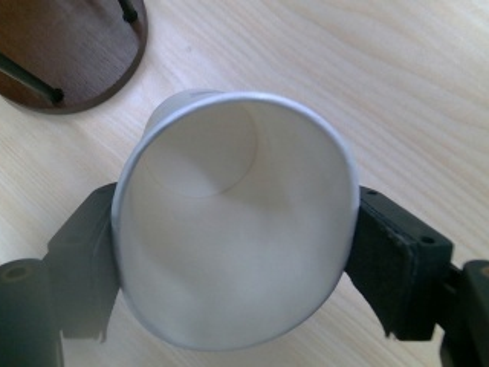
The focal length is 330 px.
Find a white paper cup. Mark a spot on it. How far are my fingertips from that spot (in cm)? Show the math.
Where the fingertips would meet: pixel (228, 202), depth ≈ 11.2 cm
White paper cup: pixel (233, 210), depth ≈ 14.7 cm
Forward = object depth - fingertip depth = 14.7 - 11.2 = 3.5 cm
Right of the fingertips ≈ 0.5 cm
Down from the fingertips ≈ 0.5 cm
Distance = sqrt(forward^2 + right^2 + down^2) = sqrt(3.5^2 + 0.5^2 + 0.5^2) = 3.6 cm
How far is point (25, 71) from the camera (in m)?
0.15
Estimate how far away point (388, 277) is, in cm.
7.4
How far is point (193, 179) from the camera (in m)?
0.16
